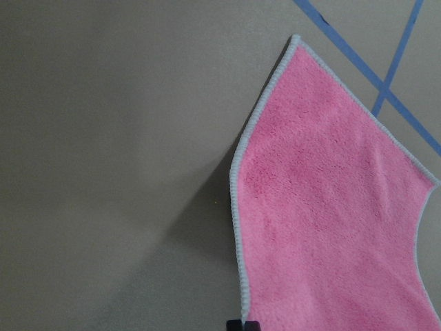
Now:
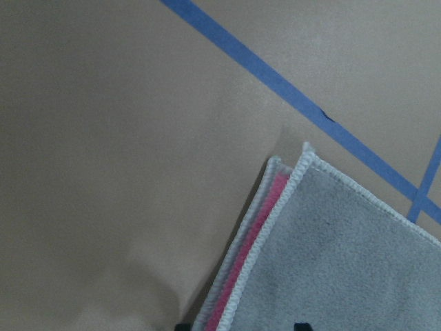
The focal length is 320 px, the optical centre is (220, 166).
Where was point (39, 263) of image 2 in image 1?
[142, 104]
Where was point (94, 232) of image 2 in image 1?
[175, 87]
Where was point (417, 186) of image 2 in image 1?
[383, 80]
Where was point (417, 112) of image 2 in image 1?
[384, 24]
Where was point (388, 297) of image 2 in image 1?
[362, 157]
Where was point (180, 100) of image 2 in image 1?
out of view
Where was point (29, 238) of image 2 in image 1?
[135, 86]
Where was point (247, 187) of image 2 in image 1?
[271, 66]
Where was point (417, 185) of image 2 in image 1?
[383, 79]
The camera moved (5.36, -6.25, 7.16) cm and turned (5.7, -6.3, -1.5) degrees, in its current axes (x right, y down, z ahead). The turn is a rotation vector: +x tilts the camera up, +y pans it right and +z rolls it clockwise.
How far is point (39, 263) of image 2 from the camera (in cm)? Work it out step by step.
Match in image 1: (142, 104)
Lens distortion: small
Corrected for the turn = (142, 104) rotated by (-5.7, 6.3, 1.5) degrees = (180, 136)
Shift in x = 180 − 39 = 141 px
Pixels from centre = 180 − 220 = -40 px
Depth = (focal length × move right − pixels from centre × move ahead) ÷ shift = (320 × 5.36 − (-40) × 7.16) ÷ 141 = (1715.2 − (-286.4)) ÷ 141 = 2001.6 ÷ 141 = 14.2 cm
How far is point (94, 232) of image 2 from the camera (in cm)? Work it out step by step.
Match in image 1: (175, 87)
Lens distortion: small
Corrected for the turn = (175, 87) rotated by (-5.7, 6.3, 1.5) degrees = (213, 120)
Shift in x = 213 − 94 = 119 px
Pixels from centre = 213 − 220 = -7 px
Depth = (focal length × move right − pixels from centre × move ahead) ÷ shift = (320 × 5.36 − (-7) × 7.16) ÷ 119 = (1715.2 − (-50.12)) ÷ 119 = 1765.32 ÷ 119 = 14.8 cm
